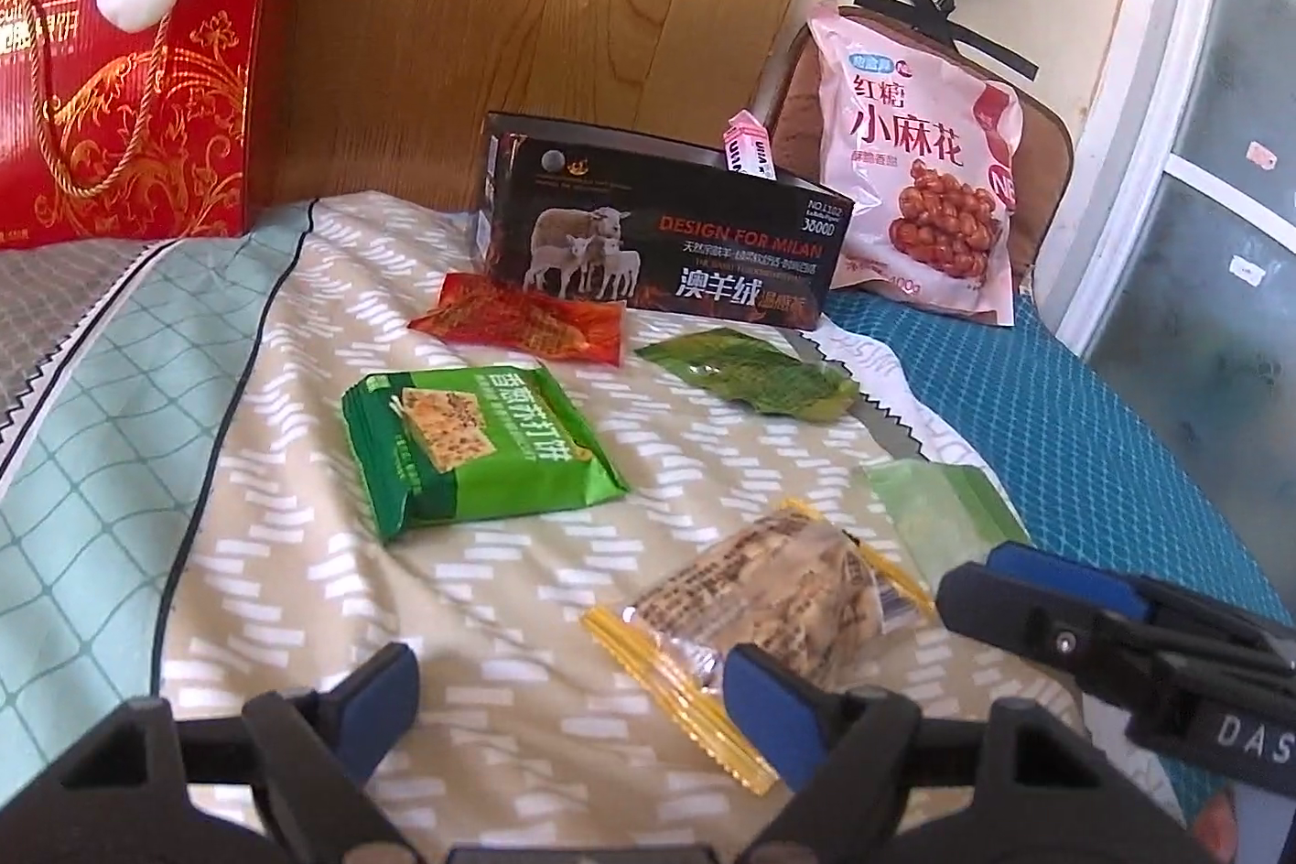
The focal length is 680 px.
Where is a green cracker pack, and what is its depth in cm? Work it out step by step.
Location: (478, 441)
Edge pixels: (358, 461), (585, 422)
Span in the image = √((585 - 358)² + (461 - 422)²) = 230 px
Actual span ≈ 7.4 cm
Depth = focal length · actual span / span in the image = 680 · 7.4 / 230 = 21.9 cm
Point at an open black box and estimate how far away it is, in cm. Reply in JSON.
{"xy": [654, 232], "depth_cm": 32.7}
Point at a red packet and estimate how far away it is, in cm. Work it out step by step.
Location: (523, 318)
Edge pixels: (437, 303), (622, 335)
Span in the image = √((622 - 437)² + (335 - 303)²) = 188 px
Actual span ≈ 8.6 cm
Depth = focal length · actual span / span in the image = 680 · 8.6 / 188 = 31.1 cm
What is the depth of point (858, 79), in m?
0.41
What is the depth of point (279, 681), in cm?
14.5
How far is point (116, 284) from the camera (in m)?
0.26
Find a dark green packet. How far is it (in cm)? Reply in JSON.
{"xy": [752, 373], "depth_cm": 29.2}
